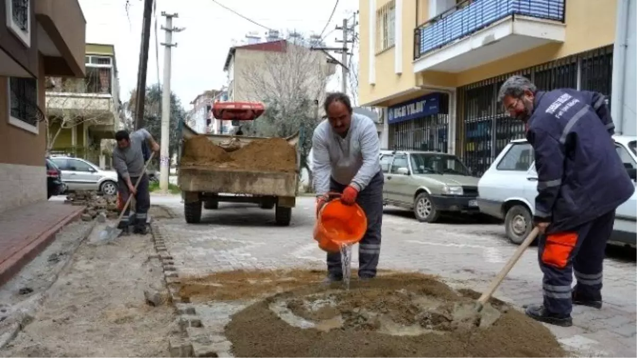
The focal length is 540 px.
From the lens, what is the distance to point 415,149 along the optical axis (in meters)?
18.7

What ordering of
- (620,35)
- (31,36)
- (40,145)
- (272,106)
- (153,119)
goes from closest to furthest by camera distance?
(31,36)
(620,35)
(40,145)
(272,106)
(153,119)

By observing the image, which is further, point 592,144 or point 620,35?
point 620,35

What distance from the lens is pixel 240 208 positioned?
13195 millimetres

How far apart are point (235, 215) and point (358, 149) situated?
7822 millimetres

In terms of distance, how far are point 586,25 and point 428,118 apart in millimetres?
6862

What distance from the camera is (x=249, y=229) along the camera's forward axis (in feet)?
31.1

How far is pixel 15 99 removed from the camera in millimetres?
11273

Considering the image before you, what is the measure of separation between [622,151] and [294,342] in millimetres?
5584

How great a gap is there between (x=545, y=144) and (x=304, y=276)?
2643 millimetres

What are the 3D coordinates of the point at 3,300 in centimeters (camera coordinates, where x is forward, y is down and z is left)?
(461, 104, 269)

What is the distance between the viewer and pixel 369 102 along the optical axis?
66.3 feet

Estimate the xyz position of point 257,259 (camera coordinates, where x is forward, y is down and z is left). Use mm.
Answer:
(6465, 959, 727)

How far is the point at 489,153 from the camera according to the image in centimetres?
1468

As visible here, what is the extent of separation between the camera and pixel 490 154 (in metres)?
14.6

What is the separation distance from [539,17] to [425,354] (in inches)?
436

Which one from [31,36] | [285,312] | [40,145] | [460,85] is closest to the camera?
[285,312]

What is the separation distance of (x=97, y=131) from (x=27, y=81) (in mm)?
24513

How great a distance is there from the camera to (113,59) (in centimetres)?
3247

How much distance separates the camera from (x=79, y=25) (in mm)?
13398

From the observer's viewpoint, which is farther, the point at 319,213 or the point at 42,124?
the point at 42,124

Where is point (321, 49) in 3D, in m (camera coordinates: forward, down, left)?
(26.88, -6.44, -0.15)

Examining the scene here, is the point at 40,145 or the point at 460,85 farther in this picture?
the point at 460,85
